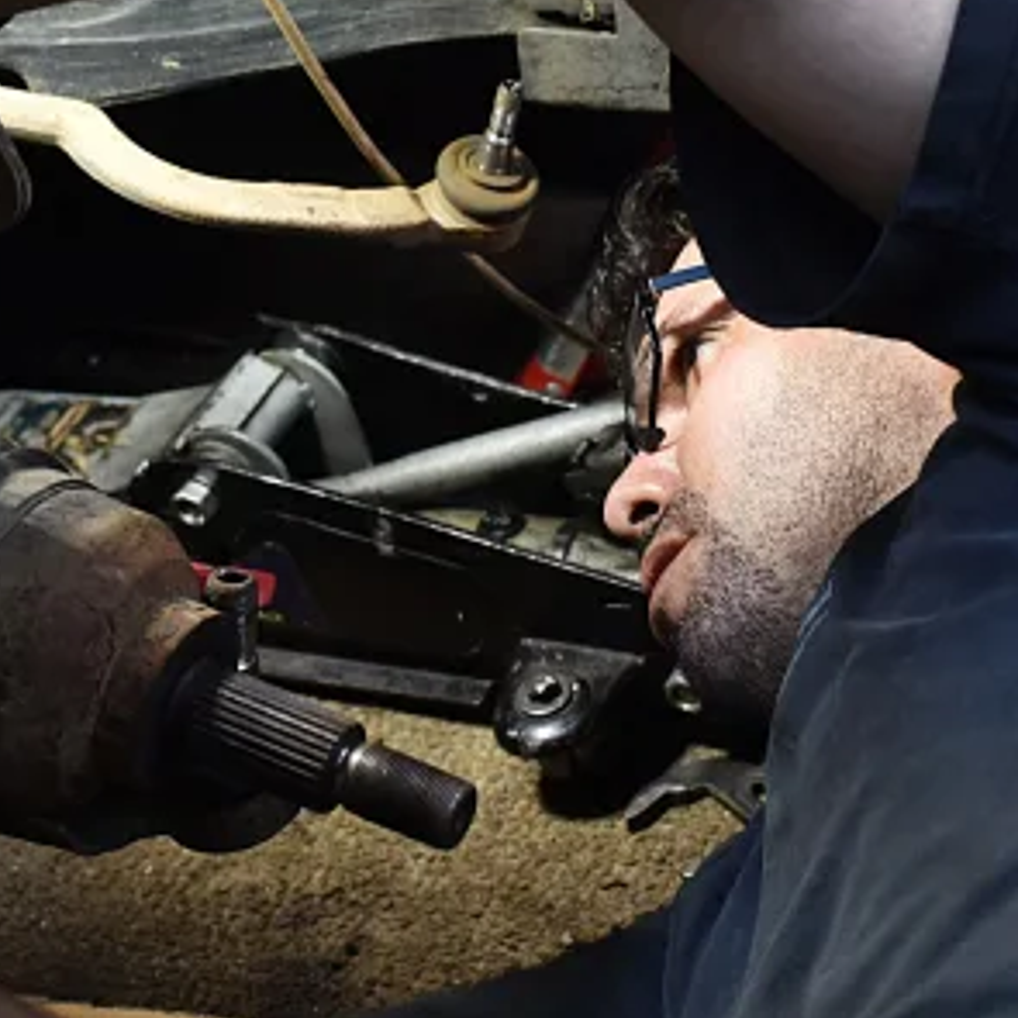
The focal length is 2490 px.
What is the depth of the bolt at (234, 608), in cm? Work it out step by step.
Endpoints: (239, 567), (239, 670)
True size: about 4.0 cm
Size in pixels = 670 - 567 = 103 px
Depth = focal length * true size / size in pixels = 2490 * 4.0 / 103 = 96.7 cm
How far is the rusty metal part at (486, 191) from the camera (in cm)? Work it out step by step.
Endpoints: (433, 180), (539, 180)
True size: about 5.9 cm
Size in pixels = 539 - 433 = 106 px
Depth = focal length * true size / size in pixels = 2490 * 5.9 / 106 = 138.6 cm
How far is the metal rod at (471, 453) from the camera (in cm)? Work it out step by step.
Endpoints: (328, 491), (620, 406)
True size: about 22.4 cm
Size in pixels = sqrt((620 - 328)^2 + (491 - 406)^2) = 304 px
Depth = focal length * true size / size in pixels = 2490 * 22.4 / 304 = 183.5 cm
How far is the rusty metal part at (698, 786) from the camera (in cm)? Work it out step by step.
Endpoints: (626, 806), (764, 792)
True size: about 9.7 cm
Size in pixels = sqrt((764 - 626)^2 + (806 - 792)^2) = 139 px
Depth = focal length * true size / size in pixels = 2490 * 9.7 / 139 = 173.8 cm
